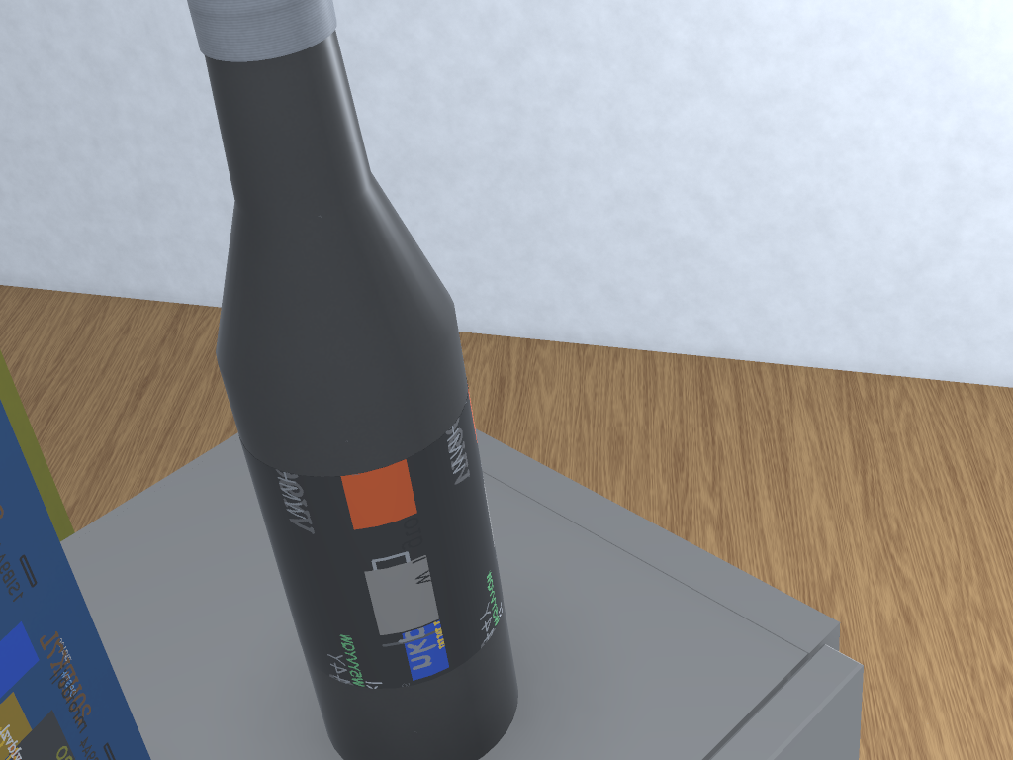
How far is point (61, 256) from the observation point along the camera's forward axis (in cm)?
385.2

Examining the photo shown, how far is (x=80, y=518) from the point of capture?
10.023ft

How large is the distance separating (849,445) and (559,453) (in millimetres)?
642

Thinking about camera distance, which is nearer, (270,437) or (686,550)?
(270,437)

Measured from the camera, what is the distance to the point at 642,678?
40.8 centimetres

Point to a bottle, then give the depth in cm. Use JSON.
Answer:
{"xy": [352, 404], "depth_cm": 30.9}

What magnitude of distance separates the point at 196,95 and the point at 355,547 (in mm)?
3192

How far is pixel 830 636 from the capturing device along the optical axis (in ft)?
1.360

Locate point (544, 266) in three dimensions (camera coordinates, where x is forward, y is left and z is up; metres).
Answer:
(3.289, -0.094, 0.279)

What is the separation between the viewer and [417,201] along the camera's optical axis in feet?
10.840

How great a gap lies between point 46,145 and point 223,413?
0.944 meters

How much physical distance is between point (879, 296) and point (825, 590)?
765 mm

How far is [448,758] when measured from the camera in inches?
15.09

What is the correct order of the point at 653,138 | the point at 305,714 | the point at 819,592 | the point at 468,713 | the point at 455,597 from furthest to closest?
the point at 653,138 > the point at 819,592 > the point at 305,714 > the point at 468,713 > the point at 455,597

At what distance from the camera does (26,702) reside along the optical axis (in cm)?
28.6

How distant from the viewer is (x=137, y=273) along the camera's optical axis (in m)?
3.788

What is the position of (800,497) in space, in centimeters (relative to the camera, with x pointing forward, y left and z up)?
(282.4, -62.2, -24.8)

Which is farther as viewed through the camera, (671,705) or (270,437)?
(671,705)
